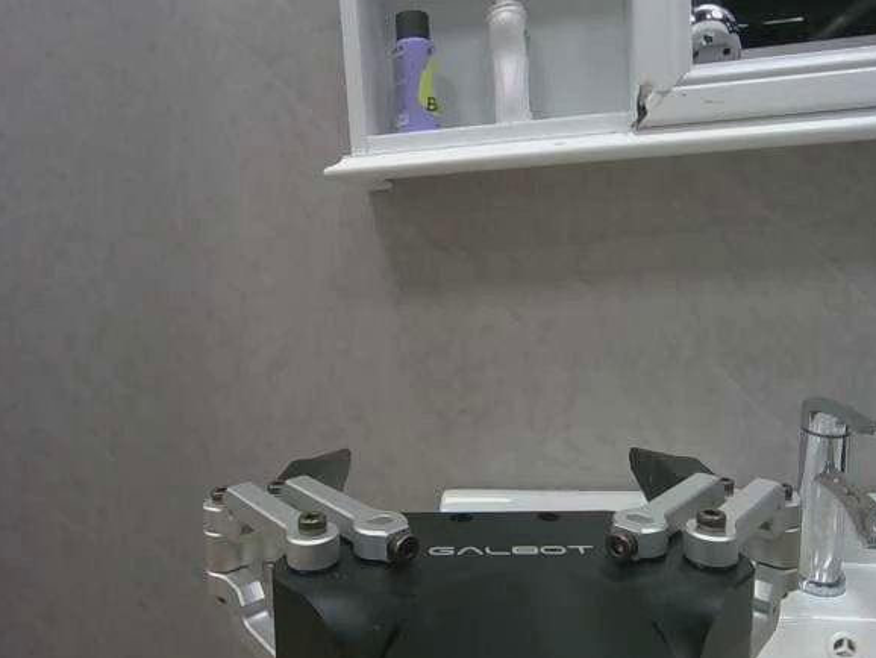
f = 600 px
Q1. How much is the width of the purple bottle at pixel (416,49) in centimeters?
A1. About 4 centimeters.

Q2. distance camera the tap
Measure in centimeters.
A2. About 54 centimeters.

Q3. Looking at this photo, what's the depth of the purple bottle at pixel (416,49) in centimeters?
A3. About 59 centimeters.

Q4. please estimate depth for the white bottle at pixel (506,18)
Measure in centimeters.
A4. About 59 centimeters.

